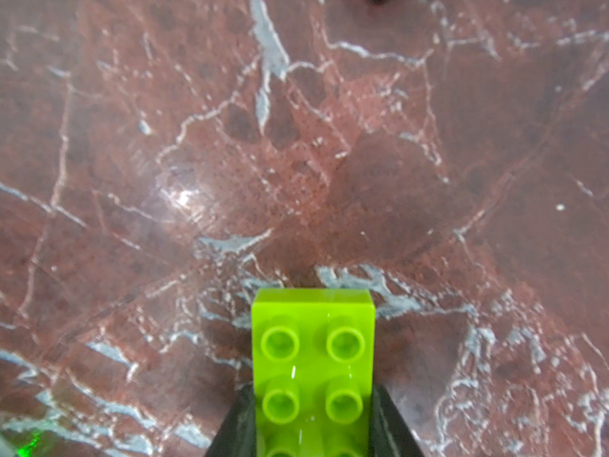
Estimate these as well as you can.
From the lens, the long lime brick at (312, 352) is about 0.083 m away.
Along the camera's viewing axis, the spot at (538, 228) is 0.087 m out.
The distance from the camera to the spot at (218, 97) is 0.082 m.
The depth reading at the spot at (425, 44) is 0.078 m.
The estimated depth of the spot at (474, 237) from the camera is 0.088 m.
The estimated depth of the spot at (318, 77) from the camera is 0.080 m.
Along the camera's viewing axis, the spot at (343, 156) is 0.084 m out.
